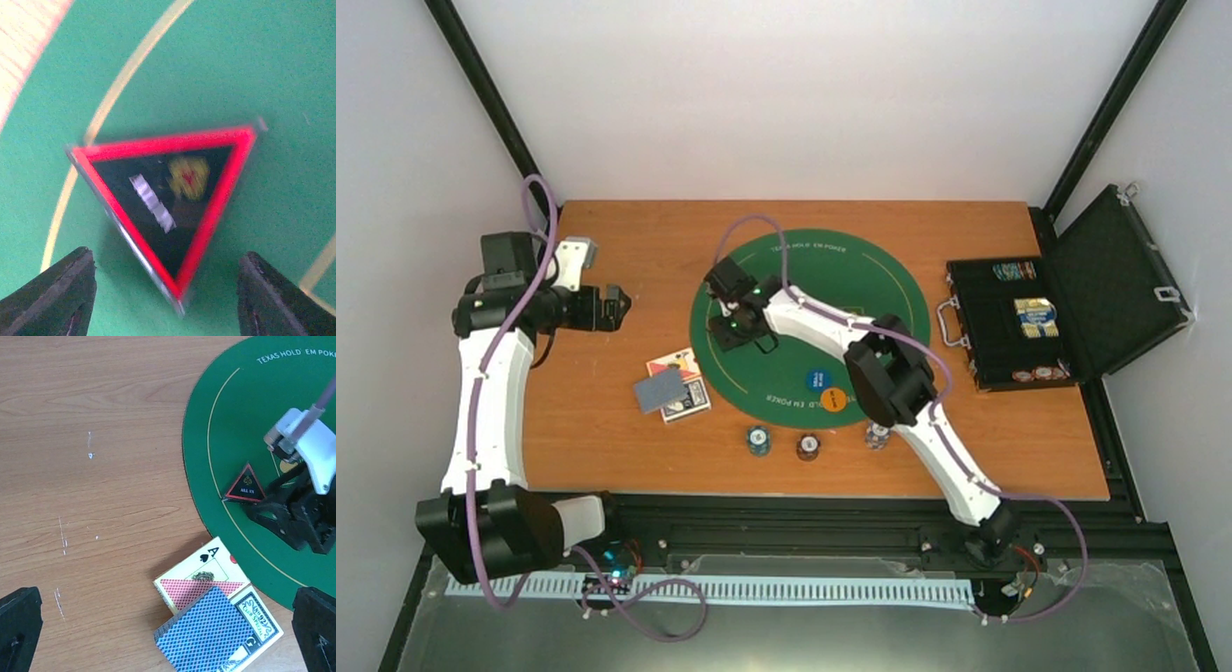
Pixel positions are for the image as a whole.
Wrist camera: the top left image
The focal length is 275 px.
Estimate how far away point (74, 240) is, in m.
0.103
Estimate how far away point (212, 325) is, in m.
0.096
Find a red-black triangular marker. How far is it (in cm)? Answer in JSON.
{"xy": [173, 199], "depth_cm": 8.9}
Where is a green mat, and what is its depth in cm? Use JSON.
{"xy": [278, 84], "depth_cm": 9.3}
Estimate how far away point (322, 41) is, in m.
0.092
